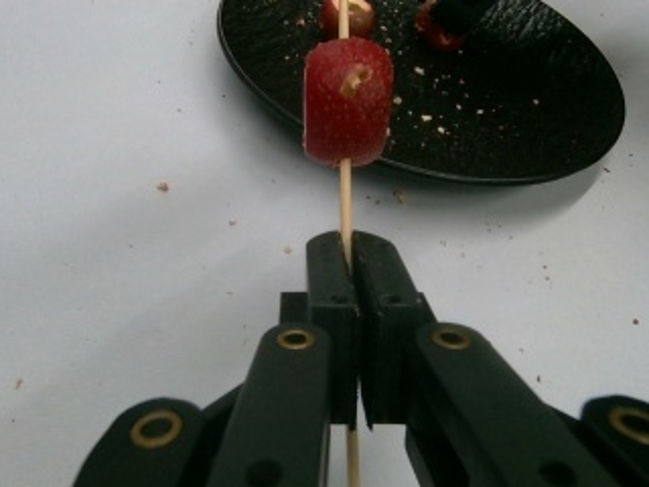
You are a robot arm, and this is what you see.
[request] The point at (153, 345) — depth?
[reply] Looks like 13.4 cm.
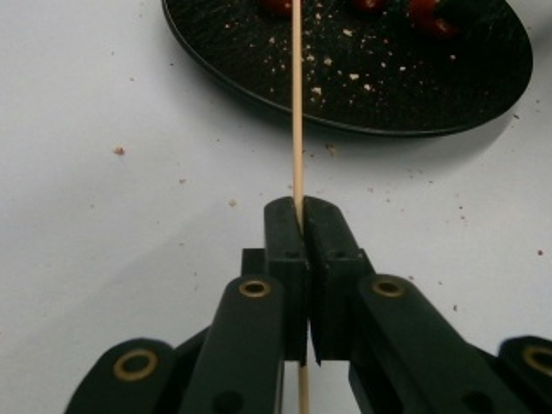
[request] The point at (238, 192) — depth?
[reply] Looks like 16.1 cm.
